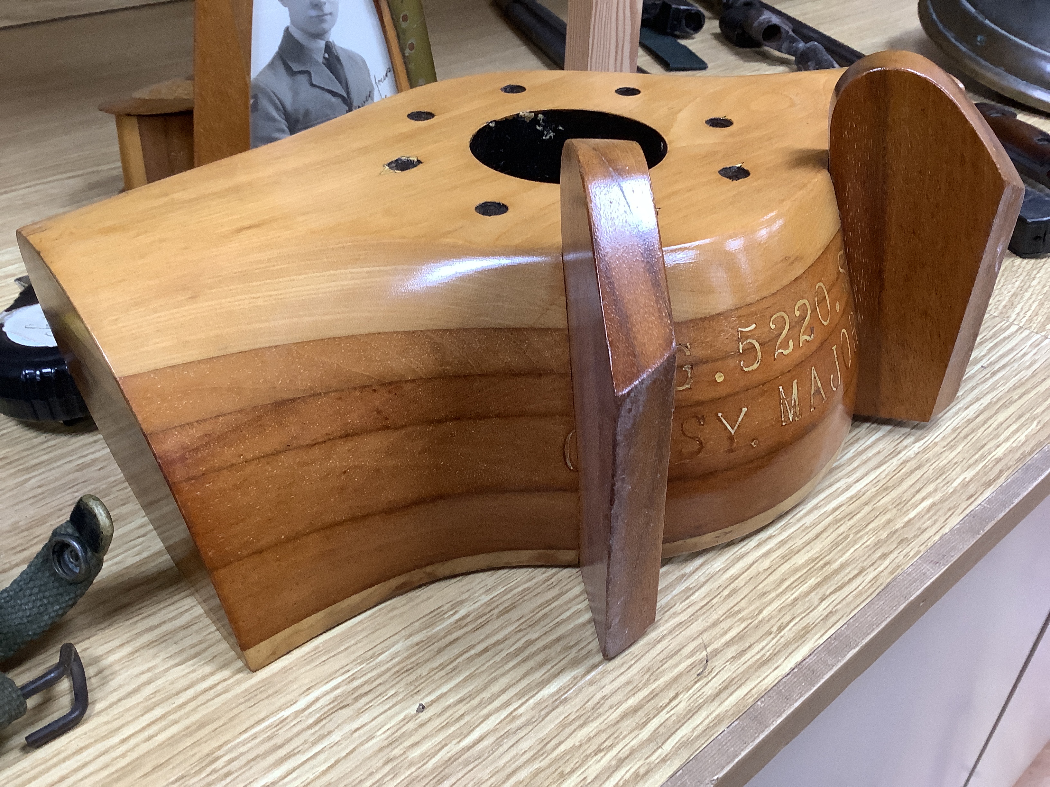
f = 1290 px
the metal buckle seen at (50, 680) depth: 44.0 cm.
